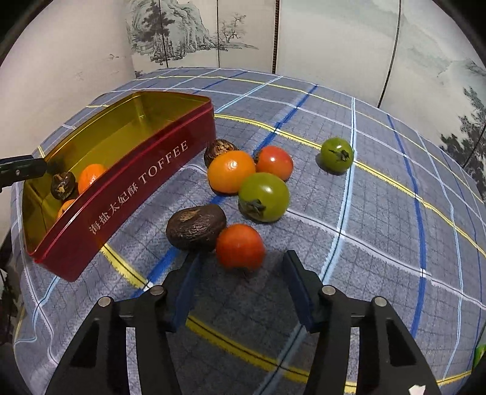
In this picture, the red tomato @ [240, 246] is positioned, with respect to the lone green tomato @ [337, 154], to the left.
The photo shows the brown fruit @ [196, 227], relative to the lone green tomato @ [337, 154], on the left.
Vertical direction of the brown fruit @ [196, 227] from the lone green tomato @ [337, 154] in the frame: down
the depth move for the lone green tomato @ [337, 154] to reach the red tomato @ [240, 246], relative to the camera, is closer
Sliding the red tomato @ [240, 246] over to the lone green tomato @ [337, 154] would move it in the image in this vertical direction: up.
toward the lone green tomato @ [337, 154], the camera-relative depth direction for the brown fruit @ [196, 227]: farther
